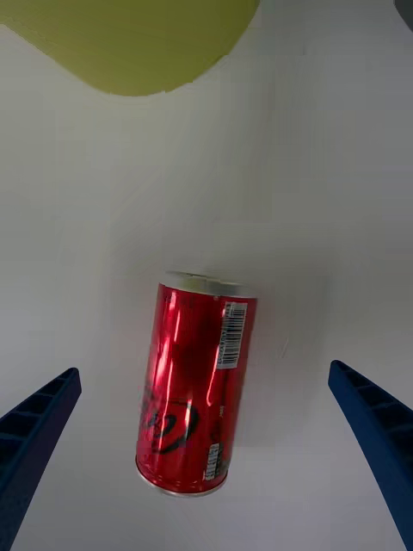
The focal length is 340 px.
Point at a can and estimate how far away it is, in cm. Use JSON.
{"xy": [197, 383], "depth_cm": 15.9}
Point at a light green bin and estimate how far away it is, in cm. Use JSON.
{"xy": [128, 44], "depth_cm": 19.3}
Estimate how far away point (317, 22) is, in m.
0.19
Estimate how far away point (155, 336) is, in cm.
17.4
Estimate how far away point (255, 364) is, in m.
0.20
